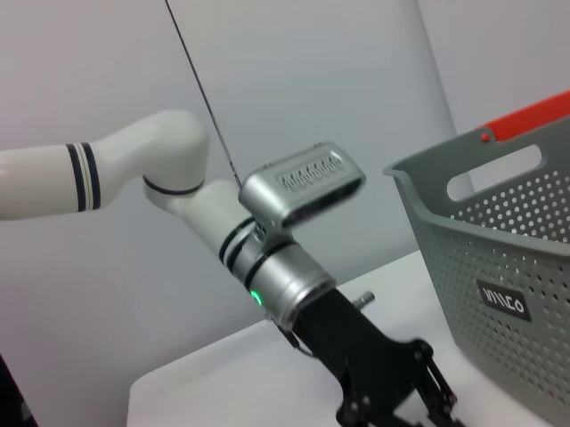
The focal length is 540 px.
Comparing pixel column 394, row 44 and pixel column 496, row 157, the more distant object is pixel column 394, row 44.
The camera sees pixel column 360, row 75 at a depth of 83.0 cm.
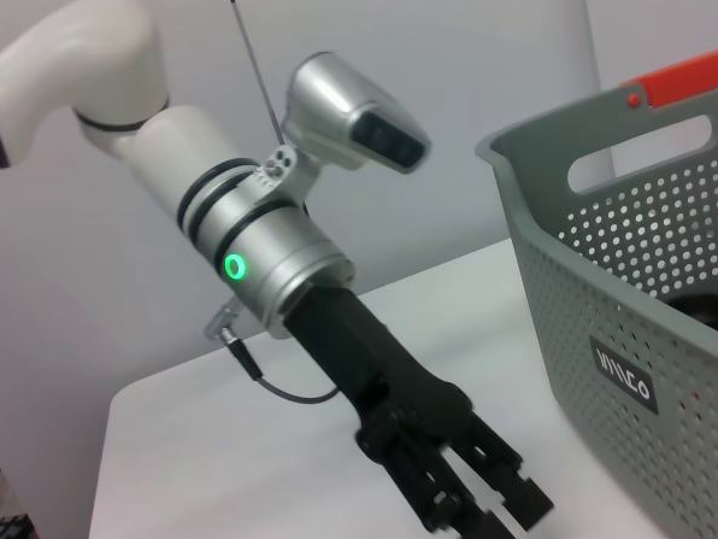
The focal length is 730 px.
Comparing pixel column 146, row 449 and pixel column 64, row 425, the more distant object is pixel column 64, row 425.
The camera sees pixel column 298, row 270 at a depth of 39.6 cm.
